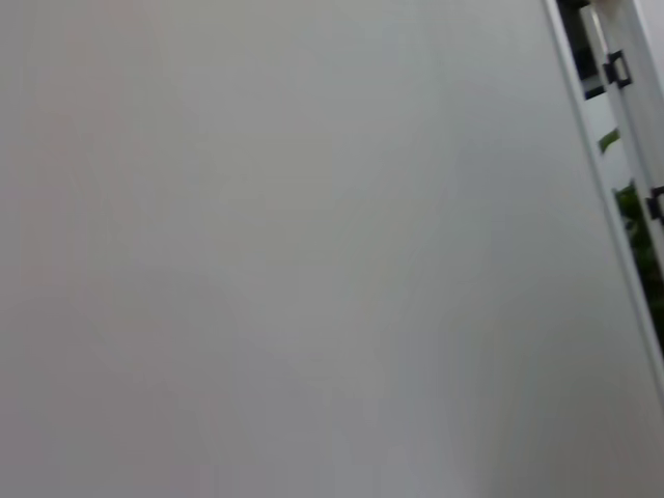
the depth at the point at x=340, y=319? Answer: about 675mm
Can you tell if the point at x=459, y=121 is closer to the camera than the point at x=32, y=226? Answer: no
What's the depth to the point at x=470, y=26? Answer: about 1128mm
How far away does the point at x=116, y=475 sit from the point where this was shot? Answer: about 465mm
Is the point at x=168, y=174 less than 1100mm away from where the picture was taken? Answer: yes
